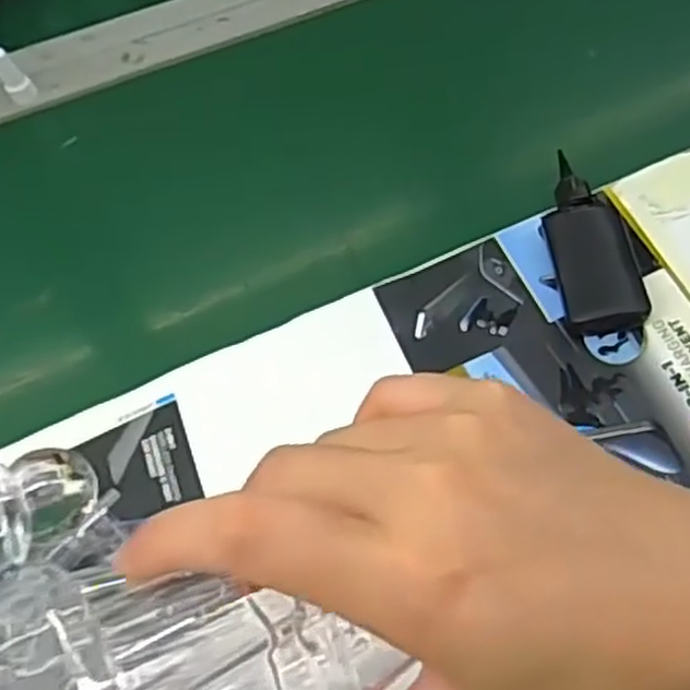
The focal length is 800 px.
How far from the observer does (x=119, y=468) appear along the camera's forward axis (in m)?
0.527

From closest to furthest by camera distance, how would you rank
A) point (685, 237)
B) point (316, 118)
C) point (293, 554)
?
point (293, 554), point (685, 237), point (316, 118)

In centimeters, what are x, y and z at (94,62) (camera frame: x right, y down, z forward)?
(-21.1, -24.7, 71.6)

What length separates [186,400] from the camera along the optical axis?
53.5 cm

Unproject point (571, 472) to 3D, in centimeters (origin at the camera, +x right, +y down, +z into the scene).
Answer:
(6.1, 3.4, 21.4)

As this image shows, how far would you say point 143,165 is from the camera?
85.1 cm

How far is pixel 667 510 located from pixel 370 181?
787mm

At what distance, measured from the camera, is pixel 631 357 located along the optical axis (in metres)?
0.492

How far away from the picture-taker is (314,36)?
874 millimetres

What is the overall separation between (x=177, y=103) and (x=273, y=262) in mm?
218

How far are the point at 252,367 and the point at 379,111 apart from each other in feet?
1.629

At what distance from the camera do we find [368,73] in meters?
0.904

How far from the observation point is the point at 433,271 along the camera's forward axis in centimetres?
54.9

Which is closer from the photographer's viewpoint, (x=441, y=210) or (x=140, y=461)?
(x=140, y=461)

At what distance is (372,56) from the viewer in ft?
2.924

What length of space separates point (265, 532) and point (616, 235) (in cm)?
41.1

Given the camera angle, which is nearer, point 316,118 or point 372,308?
point 372,308

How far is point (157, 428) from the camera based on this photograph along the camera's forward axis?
0.536m

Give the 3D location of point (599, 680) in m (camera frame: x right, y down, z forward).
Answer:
(0.063, 0.081, 0.201)

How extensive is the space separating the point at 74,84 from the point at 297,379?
369 millimetres

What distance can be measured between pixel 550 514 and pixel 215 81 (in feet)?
2.511

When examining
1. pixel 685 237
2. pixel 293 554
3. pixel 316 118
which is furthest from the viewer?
pixel 316 118
